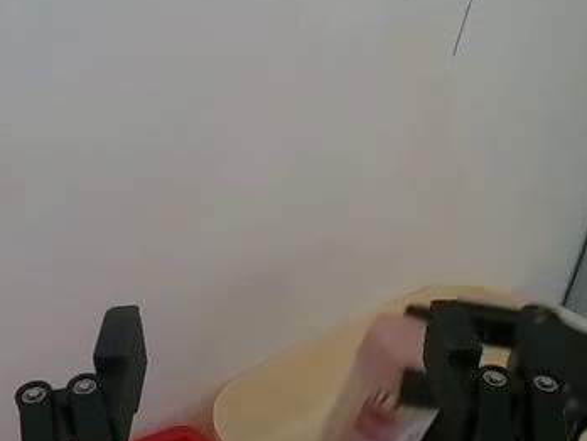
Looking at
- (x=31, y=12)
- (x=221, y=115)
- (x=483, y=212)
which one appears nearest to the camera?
(x=31, y=12)

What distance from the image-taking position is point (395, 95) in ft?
1.578

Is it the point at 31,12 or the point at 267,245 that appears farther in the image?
the point at 267,245

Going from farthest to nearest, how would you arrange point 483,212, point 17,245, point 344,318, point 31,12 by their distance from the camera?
point 483,212, point 344,318, point 17,245, point 31,12

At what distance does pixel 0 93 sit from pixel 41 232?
74 mm

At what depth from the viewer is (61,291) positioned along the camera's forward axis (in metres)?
0.350

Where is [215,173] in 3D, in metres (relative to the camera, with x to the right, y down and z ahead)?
(-0.046, -0.028, 0.393)

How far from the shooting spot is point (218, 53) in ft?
1.174

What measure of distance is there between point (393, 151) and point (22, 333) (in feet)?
0.970

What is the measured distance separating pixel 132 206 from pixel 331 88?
0.500 ft

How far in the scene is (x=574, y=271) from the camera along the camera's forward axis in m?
0.913

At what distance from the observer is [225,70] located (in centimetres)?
36.6

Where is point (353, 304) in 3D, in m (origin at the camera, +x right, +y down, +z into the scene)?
(0.050, 0.071, 0.558)

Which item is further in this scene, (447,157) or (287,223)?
(447,157)

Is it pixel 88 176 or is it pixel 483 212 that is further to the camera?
pixel 483 212

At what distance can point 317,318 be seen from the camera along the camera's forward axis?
0.530m

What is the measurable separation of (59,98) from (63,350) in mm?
143

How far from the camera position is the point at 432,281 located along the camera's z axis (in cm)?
64.0

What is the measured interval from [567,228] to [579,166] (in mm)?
94

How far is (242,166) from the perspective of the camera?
15.98 inches

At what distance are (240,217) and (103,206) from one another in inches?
3.94

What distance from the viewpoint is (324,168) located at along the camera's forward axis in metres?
0.461

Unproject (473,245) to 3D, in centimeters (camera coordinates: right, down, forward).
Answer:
(17.9, 2.6, 66.9)
